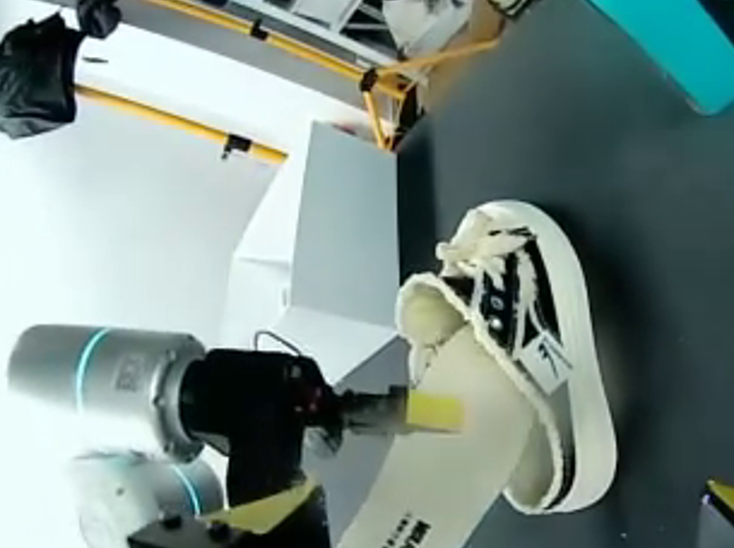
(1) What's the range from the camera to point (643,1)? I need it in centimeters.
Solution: 22.2 centimeters.
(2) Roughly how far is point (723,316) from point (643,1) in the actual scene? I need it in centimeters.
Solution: 19.4 centimeters.
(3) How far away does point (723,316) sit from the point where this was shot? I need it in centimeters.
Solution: 24.5 centimeters.
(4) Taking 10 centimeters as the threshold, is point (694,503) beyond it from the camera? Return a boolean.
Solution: True
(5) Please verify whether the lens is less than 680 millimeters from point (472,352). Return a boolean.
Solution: True
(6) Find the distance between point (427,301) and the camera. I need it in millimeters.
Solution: 357 millimeters.
